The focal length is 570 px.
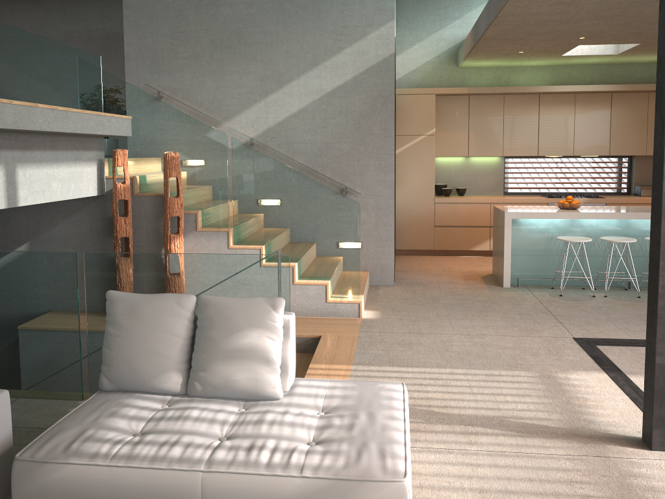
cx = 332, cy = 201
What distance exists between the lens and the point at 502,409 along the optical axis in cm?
357

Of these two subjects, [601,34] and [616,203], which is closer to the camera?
[601,34]

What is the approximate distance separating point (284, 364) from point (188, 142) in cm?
331

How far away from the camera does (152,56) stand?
7027 millimetres

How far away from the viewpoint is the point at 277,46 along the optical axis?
6846 millimetres

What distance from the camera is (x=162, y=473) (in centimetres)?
221

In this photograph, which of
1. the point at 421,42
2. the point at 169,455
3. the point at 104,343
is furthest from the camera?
the point at 421,42

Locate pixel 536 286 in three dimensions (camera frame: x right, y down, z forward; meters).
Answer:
(2.43, 1.02, 6.82)

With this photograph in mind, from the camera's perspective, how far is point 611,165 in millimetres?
9211

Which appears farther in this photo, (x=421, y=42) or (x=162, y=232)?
(x=421, y=42)

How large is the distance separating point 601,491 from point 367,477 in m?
1.32

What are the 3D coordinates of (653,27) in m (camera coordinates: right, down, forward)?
(3.53, -1.91, 6.31)

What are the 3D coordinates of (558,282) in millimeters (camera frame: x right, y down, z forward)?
(2710, 969, 6871)

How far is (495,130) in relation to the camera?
885 cm

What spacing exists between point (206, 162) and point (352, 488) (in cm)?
408

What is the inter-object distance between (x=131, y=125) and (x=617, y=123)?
273 inches

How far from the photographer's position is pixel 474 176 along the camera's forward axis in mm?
9320

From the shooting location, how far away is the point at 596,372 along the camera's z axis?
4.16 metres

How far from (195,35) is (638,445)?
6.07m

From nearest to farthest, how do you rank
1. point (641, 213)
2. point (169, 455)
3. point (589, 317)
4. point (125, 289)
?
point (169, 455)
point (125, 289)
point (589, 317)
point (641, 213)

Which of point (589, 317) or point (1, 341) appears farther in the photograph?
point (589, 317)

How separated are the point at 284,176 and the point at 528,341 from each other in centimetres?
268

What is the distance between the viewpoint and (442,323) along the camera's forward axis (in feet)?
17.7
